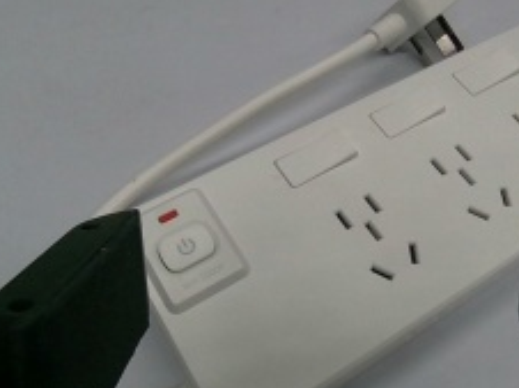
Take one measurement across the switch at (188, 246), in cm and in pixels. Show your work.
Physical span ≈ 1.8 cm
Endpoints: (162, 261), (210, 234)
Span in pixels = √((210 − 162)² + (261 − 234)²) = 55 px
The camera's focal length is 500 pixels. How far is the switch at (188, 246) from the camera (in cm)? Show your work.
Distance from the camera = focal length × physical span / span in pixels = 500 × 1.8 / 55 = 16.4 cm
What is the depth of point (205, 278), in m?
0.16
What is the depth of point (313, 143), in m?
0.19
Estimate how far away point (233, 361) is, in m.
0.15
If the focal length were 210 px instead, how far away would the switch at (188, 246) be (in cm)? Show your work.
Distance from the camera = focal length × physical span / span in pixels = 210 × 1.8 / 55 = 6.9 cm
